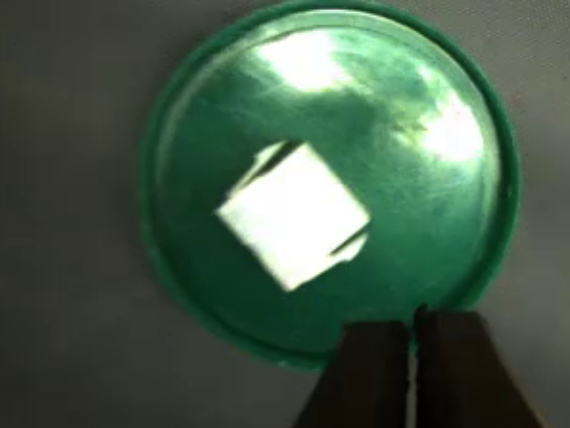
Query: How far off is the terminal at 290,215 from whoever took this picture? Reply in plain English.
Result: Measured from the camera, the terminal at 290,215 is 20.6 centimeters away.
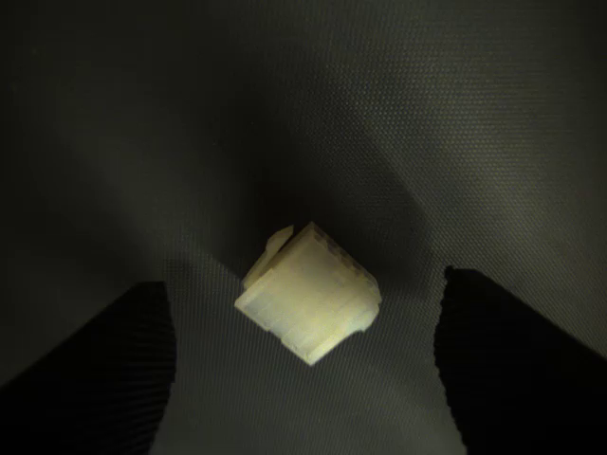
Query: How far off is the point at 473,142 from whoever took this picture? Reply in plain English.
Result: Measured from the camera, the point at 473,142 is 13.3 centimeters away.
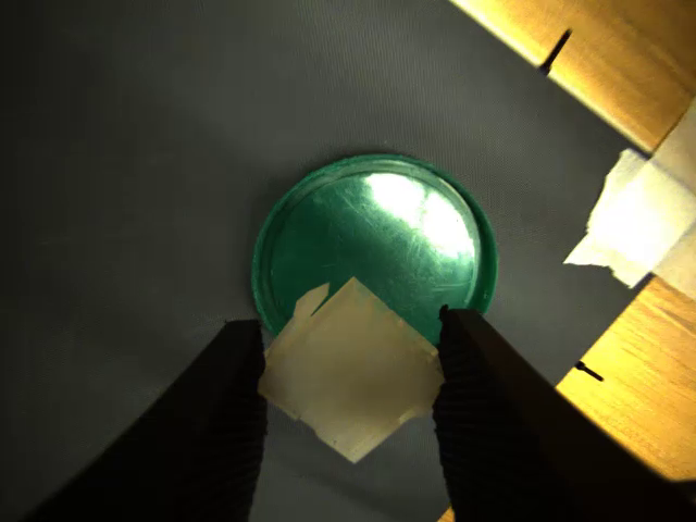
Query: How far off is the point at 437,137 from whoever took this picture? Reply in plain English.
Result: Measured from the camera, the point at 437,137 is 20.6 centimeters away.
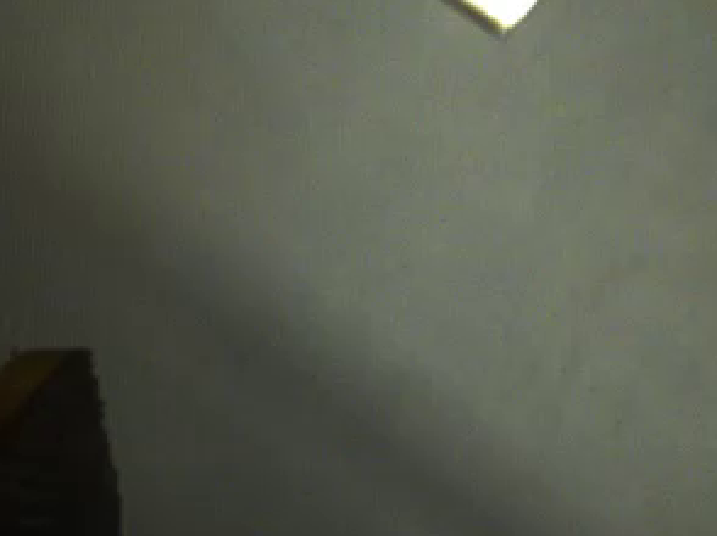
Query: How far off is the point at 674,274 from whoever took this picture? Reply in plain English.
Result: Measured from the camera, the point at 674,274 is 31.8 centimeters away.
